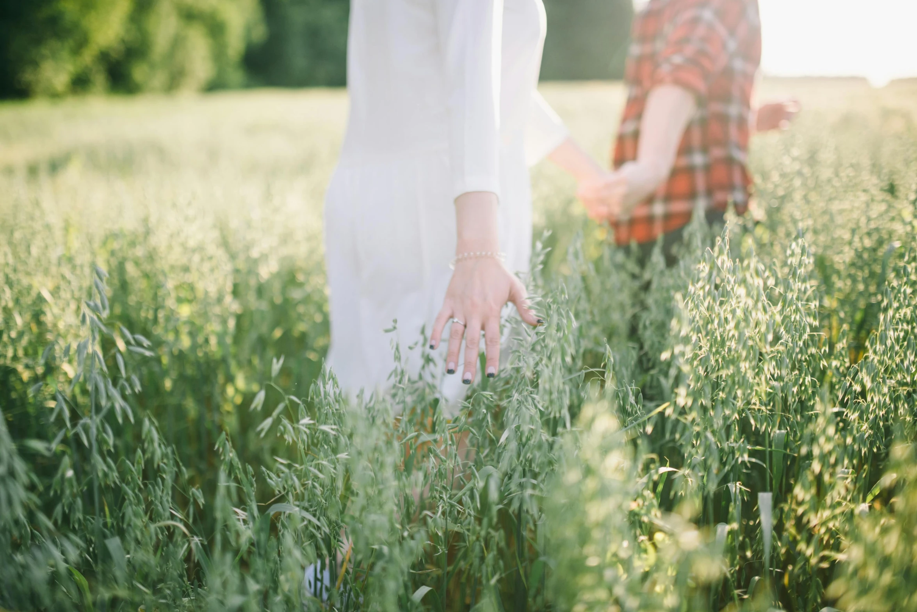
Give the depth of the pearl bracelet at (477, 257) relative to the camera. (Unit: cm) Return JSON. -> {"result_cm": 83.1}
Give the depth of pixel (364, 522) relative to the camera. (Unit: cm) Return JSON. -> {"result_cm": 68.5}
Give the depth of pixel (714, 59) relative to the camera. (Unit: cm) Return JSON. -> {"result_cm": 119.2}
Give the depth of pixel (355, 299) relative to the camera. (Unit: cm) Return JSON. -> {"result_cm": 105.2}
Give the depth of pixel (687, 74) relative to the camera. (Unit: cm) Return JSON. -> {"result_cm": 118.5}
Estimate, in the real 3D scene, the distance from the pearl bracelet at (477, 257) to pixel (687, 74). (Unit: cm) Return JSON. -> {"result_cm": 62.5}
How far apart, point to point, are pixel (355, 299) and pixel (364, 522) (cm)? Return JSON. -> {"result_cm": 43.9}
